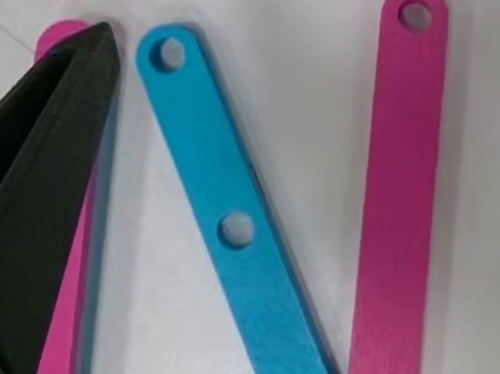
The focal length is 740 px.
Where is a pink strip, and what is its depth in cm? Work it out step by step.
Position in the image: (386, 352)
Edge pixels: (362, 223), (431, 229)
Apparent size = sqrt((431 - 362)**2 + (229 - 223)**2) = 69 px
True size ~ 1.7 cm
Distance = focal length * true size / apparent size = 740 * 1.7 / 69 = 18.2 cm
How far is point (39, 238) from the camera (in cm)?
9.4
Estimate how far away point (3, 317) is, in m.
0.083
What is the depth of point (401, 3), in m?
0.192
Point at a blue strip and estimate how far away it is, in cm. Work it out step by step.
Position in the image: (194, 116)
Edge pixels: (209, 249), (275, 224)
Apparent size = sqrt((275 - 209)**2 + (249 - 224)**2) = 71 px
True size ~ 1.8 cm
Distance = focal length * true size / apparent size = 740 * 1.8 / 71 = 18.8 cm
